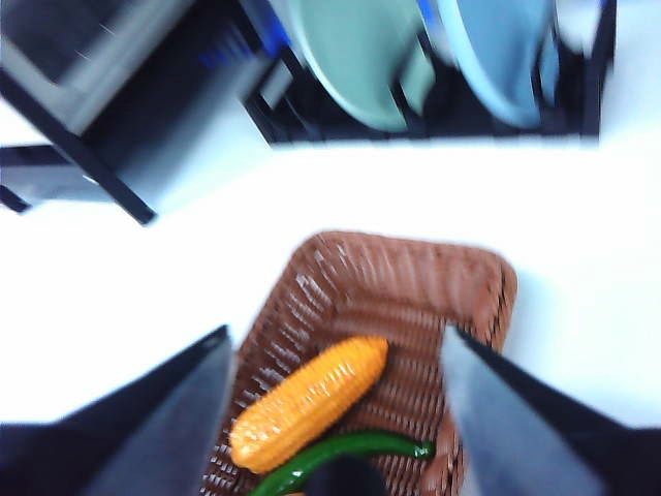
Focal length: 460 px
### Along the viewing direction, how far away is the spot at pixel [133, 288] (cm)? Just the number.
59

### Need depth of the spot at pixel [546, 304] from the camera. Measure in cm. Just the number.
38

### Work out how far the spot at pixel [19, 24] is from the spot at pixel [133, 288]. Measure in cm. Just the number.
32

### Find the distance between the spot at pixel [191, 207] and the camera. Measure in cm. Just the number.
65

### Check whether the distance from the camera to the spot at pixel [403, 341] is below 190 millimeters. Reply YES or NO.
NO.

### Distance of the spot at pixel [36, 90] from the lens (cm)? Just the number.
52

